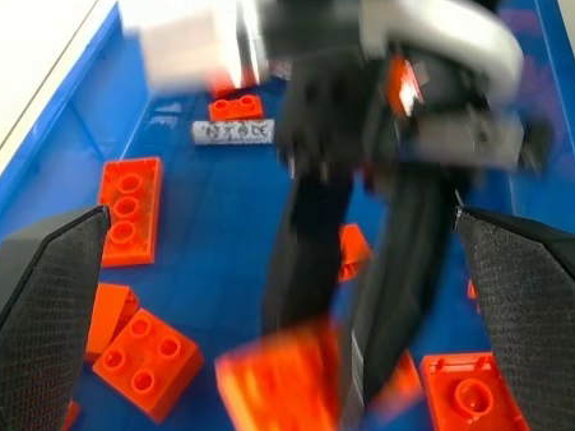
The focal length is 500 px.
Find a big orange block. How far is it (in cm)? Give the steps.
Position in the image: (149, 361)
Edges: (116, 337), (184, 389)
Size in the image = sqrt((184 - 116)^2 + (389 - 337)^2) = 86 px
Physical size: about 3.3 cm
Distance from the camera = focal length * physical size / size in the image = 500 * 3.3 / 86 = 19.2 cm
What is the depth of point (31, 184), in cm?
21.3
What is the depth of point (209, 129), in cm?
27.6
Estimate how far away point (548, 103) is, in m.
0.205
